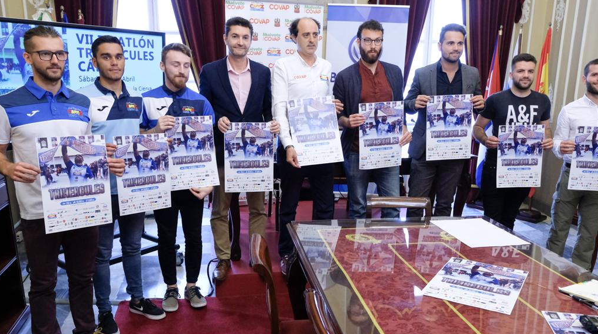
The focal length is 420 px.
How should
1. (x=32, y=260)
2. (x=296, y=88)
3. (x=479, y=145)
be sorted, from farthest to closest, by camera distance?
(x=479, y=145) > (x=296, y=88) > (x=32, y=260)

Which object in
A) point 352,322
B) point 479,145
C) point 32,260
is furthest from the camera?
point 479,145

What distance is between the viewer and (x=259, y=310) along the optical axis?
2.74 m

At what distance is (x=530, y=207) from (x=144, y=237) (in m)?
4.20

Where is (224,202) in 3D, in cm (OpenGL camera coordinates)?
(-49, -24, -281)

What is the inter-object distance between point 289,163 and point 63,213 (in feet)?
4.27

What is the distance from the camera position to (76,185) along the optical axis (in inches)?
75.1

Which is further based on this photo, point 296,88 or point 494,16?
point 494,16

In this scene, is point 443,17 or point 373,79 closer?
point 373,79

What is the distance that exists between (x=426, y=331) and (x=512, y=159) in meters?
1.96

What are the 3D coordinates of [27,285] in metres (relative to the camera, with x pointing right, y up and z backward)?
(-1.94, -0.85, -3.09)

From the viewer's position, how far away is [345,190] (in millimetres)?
5435

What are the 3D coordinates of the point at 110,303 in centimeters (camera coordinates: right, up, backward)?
(-115, -84, -263)

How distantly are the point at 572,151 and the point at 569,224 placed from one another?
1.98 ft

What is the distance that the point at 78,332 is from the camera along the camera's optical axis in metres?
2.26

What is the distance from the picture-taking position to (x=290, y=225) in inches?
81.3

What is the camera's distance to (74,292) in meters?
2.15

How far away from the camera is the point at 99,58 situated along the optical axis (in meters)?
2.12

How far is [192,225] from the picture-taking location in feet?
8.45

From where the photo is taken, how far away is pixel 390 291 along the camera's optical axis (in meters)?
1.40

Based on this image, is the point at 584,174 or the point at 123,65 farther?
the point at 584,174

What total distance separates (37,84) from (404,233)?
1775mm

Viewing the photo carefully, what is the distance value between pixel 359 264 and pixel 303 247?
10.2 inches
